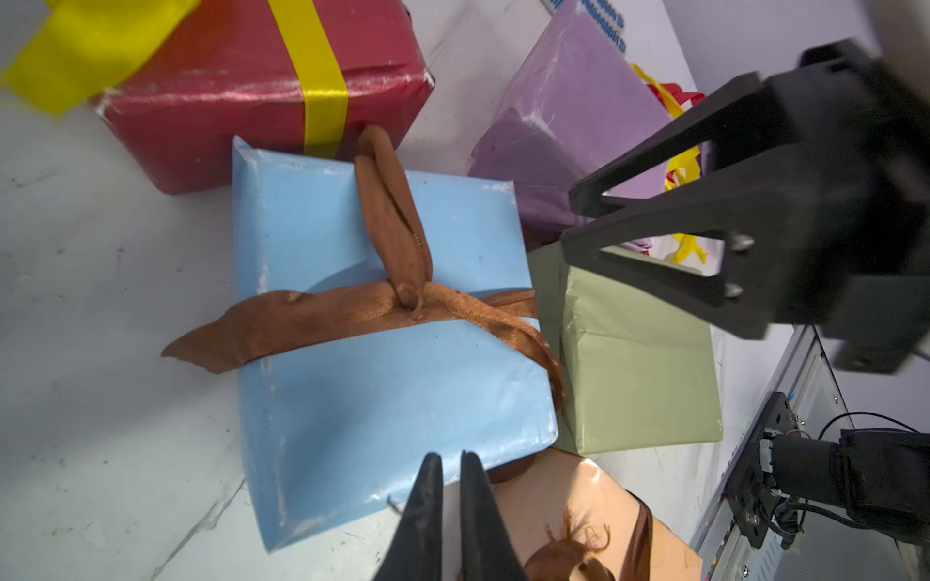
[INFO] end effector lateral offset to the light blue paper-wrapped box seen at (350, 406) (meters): left by 0.039
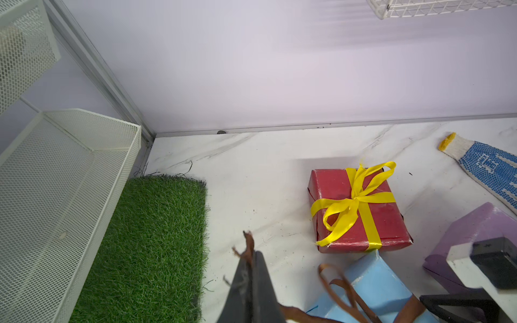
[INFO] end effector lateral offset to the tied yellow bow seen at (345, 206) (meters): right by 0.153
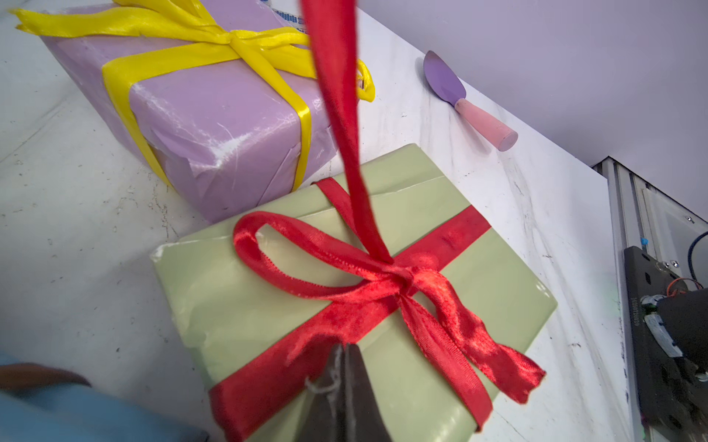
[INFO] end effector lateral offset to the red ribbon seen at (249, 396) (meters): left by 0.034
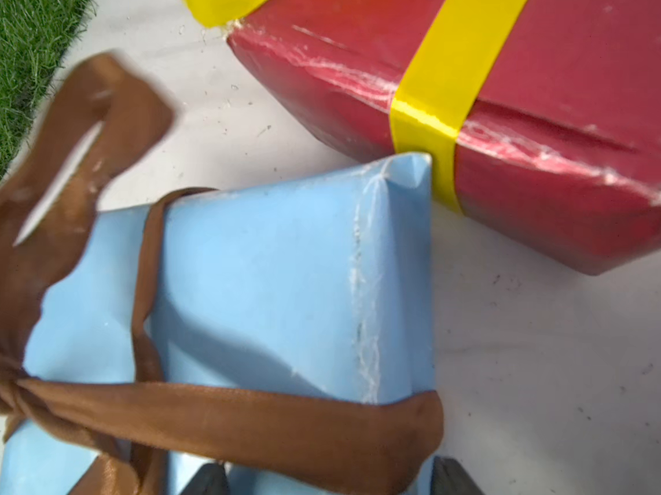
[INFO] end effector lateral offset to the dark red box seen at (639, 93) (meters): right by 0.064
